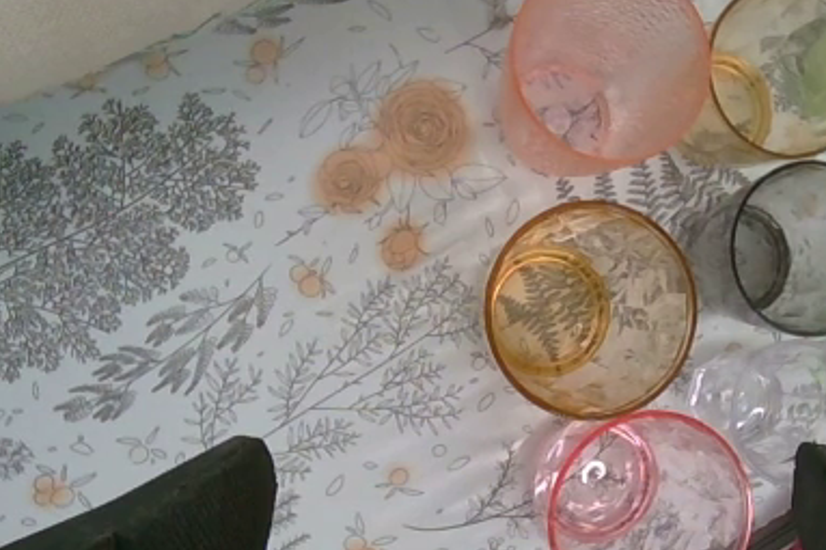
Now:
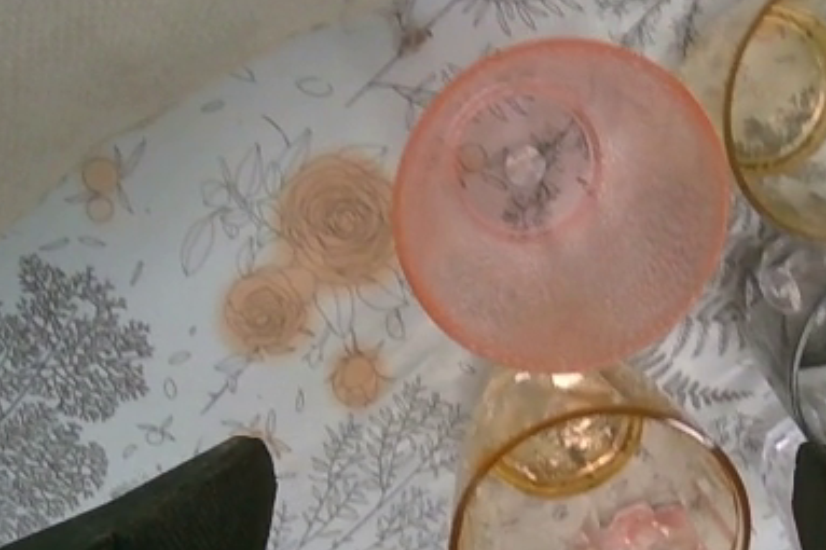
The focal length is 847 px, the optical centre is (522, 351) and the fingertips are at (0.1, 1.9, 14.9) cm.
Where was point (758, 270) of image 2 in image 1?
[709, 214]
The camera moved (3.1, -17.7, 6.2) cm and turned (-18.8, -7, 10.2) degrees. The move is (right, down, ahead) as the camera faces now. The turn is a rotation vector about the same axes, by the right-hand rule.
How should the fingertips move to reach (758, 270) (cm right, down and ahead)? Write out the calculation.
Same point in image 1: (709, 214)
Lens distortion: small
Without the rotation = (709, 214) rotated by (18.8, 7, -10.2) degrees = (794, -158)
Disparity in y = -158 − 270 = -428 px
Pixels from centre = -158 − 351 = -509 px
Depth = (focal length × move down − pixels from centre × move ahead) / disparity = (847 × (-17.7) − (-509) × 6.2) / (-428) = (-14991.9 − (-3155.8)) / (-428) = -11836.1 / (-428) = 27.7 cm
Right of the camera = (x − centre x) × depth / focal length = (758 − 522) × 27.7 / 847 = 7.7 cm
Down from the camera = (y − centre y) × depth / focal length = (270 − 351) × 27.7 / 847 = -2.6 cm
Offset = (right, down, depth) − fingertips = (7.7, -2.6, 27.7) − (0.1, 1.9, 14.9) = (7.6, -4.5, 12.8) cm
Between the fingers? no
